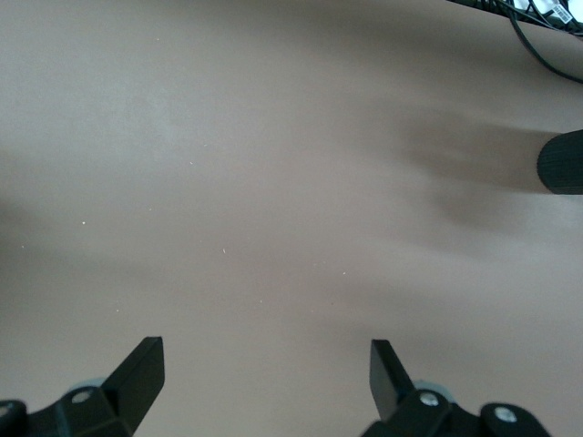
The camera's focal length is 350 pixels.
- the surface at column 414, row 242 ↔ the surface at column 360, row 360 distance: 21.0 cm
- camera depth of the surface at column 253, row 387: 57.0 cm
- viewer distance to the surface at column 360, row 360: 57.0 cm
